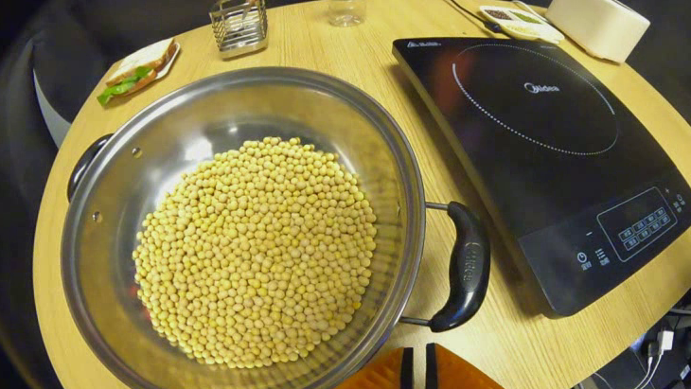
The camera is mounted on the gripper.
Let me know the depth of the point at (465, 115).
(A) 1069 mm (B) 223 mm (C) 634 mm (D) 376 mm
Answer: B
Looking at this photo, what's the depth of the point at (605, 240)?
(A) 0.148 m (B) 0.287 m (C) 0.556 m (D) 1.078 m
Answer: A
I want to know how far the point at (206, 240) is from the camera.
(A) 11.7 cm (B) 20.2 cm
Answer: B
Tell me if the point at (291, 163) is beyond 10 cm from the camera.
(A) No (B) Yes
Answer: B
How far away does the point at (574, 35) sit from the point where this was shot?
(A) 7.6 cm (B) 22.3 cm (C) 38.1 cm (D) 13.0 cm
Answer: C
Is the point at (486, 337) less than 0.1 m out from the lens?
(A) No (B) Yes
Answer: A
